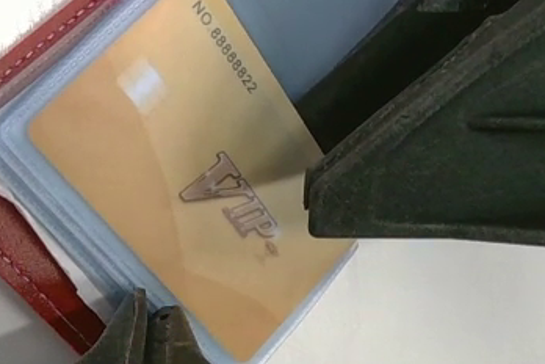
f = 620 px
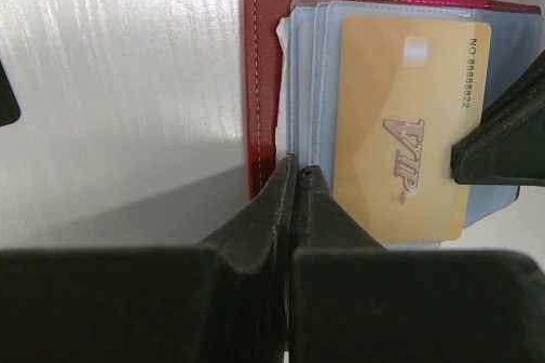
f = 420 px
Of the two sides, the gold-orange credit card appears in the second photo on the right.
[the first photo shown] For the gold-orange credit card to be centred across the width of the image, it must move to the right.
